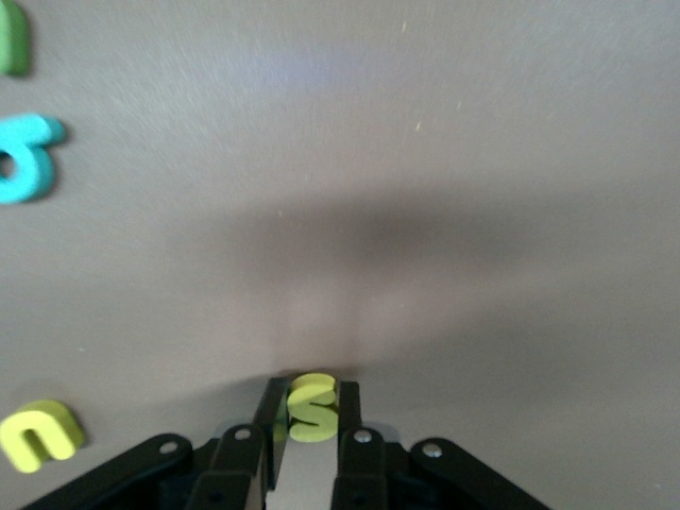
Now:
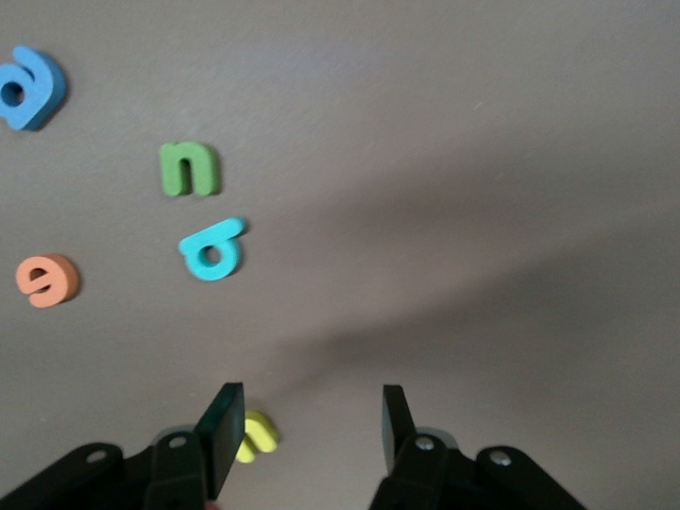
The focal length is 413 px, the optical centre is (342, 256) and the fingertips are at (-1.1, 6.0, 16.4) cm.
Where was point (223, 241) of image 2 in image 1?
[22, 147]
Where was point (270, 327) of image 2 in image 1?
[89, 286]
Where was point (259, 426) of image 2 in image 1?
[55, 422]
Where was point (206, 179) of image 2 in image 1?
[1, 48]
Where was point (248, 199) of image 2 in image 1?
[73, 96]
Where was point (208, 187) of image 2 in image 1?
[4, 60]
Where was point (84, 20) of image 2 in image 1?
out of view
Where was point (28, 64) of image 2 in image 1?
out of view
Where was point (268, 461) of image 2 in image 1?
[60, 471]
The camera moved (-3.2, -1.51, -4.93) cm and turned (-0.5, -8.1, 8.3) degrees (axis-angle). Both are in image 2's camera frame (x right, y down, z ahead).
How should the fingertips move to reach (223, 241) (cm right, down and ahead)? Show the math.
Match in image 1: (22, 147)
Lens distortion: small
Corrected for the turn = (22, 147) rotated by (0.5, 8.1, -8.3) degrees = (95, 193)
Shift in x = 95 - 223 = -128 px
Pixels from centre = 95 - 342 = -247 px
Depth = (focal length * move right - pixels from centre * move ahead) / shift = (413 * (-3.2) - (-247) * (-4.93)) / (-128) = (-1321.6 - 1217.71) / (-128) = -2539.31 / (-128) = 19.8 cm
Right of the camera = (x - centre x) * depth / focal length = (223 - 342) * 19.8 / 413 = -5.7 cm
Down from the camera = (y - centre y) * depth / focal length = (241 - 256) * 19.8 / 413 = -0.7 cm
From the fingertips = (right, down, depth) - fingertips = (-5.7, -0.7, 19.8) - (-1.1, 6.0, 16.4) = (-4.6, -6.7, 3.4) cm
Is that point where the fingertips would close? no
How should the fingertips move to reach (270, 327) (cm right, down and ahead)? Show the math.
Match in image 1: (89, 286)
Lens distortion: small
Corrected for the turn = (89, 286) rotated by (0.5, 8.1, -8.3) degrees = (169, 310)
Shift in x = 169 - 270 = -101 px
Pixels from centre = 169 - 342 = -173 px
Depth = (focal length * move right - pixels from centre * move ahead) / shift = (413 * (-3.2) - (-173) * (-4.93)) / (-101) = (-1321.6 - 852.89) / (-101) = -2174.49 / (-101) = 21.5 cm
Right of the camera = (x - centre x) * depth / focal length = (270 - 342) * 21.5 / 413 = -3.7 cm
Down from the camera = (y - centre y) * depth / focal length = (327 - 256) * 21.5 / 413 = 3.7 cm
From the fingertips = (right, down, depth) - fingertips = (-3.7, 3.7, 21.5) - (-1.1, 6.0, 16.4) = (-2.6, -2.3, 5.1) cm
Is that point where the fingertips would close? no
